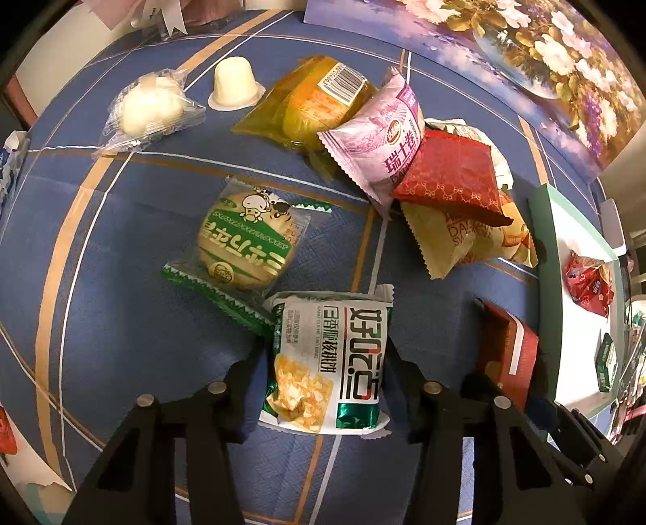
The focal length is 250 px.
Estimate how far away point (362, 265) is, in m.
0.138
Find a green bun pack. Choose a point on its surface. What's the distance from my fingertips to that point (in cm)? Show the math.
Where the fingertips would meet: pixel (321, 341), depth: about 13.1 cm
Green bun pack: pixel (330, 338), depth: about 9.9 cm
Ahead = object depth - fingertip depth = 9.9 - 13.1 = -3.2 cm
Right of the fingertips: about 0.4 cm
Down from the fingertips: about -1.0 cm
Distance = sqrt(ahead^2 + right^2 + down^2) = sqrt((-3.2)^2 + 0.4^2 + (-1.0)^2) = 3.4 cm
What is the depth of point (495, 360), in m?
0.116
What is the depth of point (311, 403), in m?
0.093
